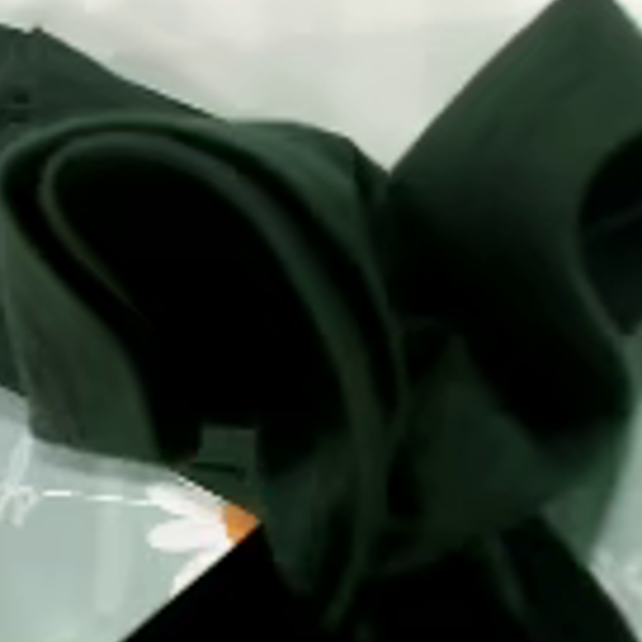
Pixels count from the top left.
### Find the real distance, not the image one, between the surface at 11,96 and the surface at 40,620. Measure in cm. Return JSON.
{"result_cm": 26}

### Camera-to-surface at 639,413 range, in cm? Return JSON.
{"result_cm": 43}

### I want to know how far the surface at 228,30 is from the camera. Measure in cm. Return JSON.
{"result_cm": 51}

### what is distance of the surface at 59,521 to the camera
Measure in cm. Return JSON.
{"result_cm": 54}

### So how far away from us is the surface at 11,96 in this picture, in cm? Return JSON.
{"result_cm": 54}

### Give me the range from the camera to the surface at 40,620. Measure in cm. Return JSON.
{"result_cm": 55}

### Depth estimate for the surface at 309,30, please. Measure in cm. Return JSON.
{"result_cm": 49}

